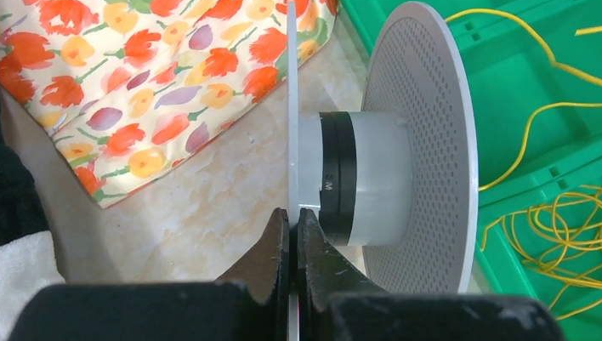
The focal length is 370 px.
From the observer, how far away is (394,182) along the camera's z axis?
180 millimetres

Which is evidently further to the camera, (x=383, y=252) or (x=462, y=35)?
(x=462, y=35)

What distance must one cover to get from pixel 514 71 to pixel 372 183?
0.865 ft

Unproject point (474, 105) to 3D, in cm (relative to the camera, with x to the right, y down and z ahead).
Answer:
(16.3, -6.1, 34.5)

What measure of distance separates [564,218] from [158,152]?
358 mm

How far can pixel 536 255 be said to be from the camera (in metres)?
0.318

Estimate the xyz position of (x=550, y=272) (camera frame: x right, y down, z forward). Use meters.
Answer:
(0.210, 0.086, 0.309)

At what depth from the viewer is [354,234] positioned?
0.191 metres

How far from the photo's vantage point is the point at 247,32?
0.342 m

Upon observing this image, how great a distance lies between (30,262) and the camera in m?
0.215

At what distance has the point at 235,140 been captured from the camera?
0.332 metres

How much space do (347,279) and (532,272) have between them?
304mm

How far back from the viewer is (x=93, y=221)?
0.312 metres

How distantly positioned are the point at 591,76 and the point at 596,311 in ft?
0.618

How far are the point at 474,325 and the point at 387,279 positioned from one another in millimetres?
174

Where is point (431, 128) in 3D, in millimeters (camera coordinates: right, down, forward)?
(56, -18, 158)

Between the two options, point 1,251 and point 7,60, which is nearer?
point 1,251

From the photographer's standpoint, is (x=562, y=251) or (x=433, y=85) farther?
(x=562, y=251)

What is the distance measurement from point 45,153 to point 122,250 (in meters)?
0.112

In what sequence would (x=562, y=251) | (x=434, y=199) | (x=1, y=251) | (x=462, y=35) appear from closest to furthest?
(x=434, y=199), (x=1, y=251), (x=462, y=35), (x=562, y=251)

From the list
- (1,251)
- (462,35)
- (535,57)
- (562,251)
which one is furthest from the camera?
(535,57)

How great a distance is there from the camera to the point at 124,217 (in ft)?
1.029

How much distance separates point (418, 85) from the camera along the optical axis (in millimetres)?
169
